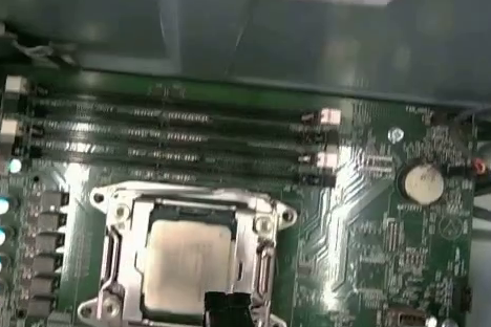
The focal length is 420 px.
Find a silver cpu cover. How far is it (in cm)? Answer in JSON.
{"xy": [179, 241], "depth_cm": 19.8}
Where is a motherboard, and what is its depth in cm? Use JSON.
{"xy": [12, 175], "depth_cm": 20.4}
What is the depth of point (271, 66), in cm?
18.0
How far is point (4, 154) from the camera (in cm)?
18.8
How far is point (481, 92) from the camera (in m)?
0.185
